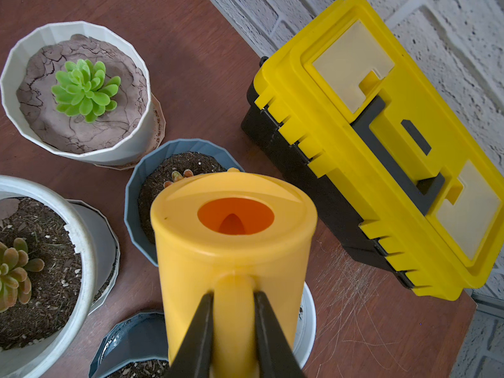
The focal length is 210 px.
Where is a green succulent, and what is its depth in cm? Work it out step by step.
Location: (82, 96)
Edges: (57, 80), (110, 97)
Apparent span = sqrt((110 - 57)**2 + (97 - 80)**2) = 56 px
Physical span ~ 5.6 cm
Depth = focal length * physical span / apparent span = 210 * 5.6 / 56 = 21.0 cm
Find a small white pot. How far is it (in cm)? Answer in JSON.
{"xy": [139, 138], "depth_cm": 24.9}
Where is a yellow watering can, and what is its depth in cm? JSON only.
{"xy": [252, 248], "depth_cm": 7.2}
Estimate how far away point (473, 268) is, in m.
0.243
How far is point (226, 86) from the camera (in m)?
0.397
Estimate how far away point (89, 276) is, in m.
0.185
